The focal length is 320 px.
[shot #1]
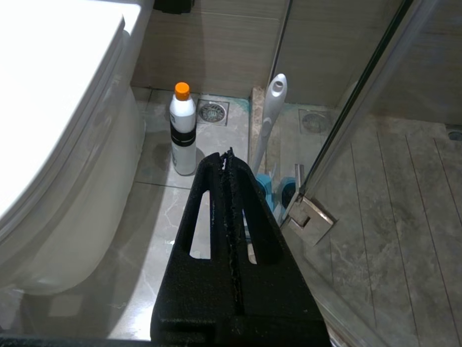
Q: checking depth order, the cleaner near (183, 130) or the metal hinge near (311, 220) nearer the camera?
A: metal hinge
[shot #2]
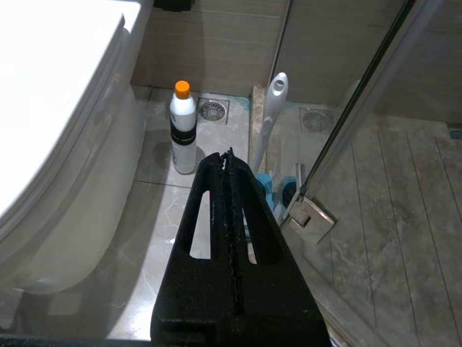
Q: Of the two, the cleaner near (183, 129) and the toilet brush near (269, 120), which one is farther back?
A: cleaner
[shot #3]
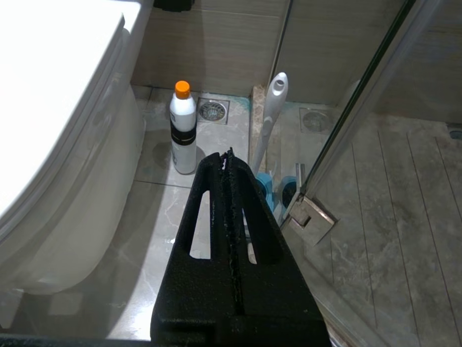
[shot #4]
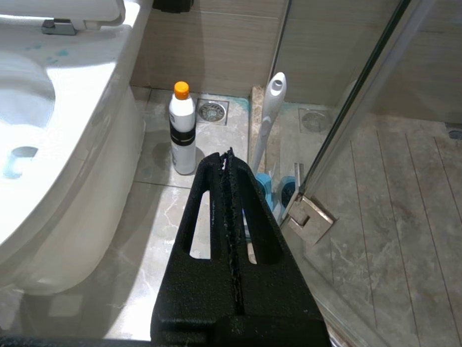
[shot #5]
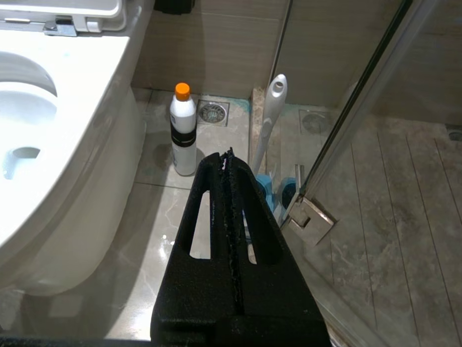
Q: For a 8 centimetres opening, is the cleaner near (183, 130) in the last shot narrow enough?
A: yes
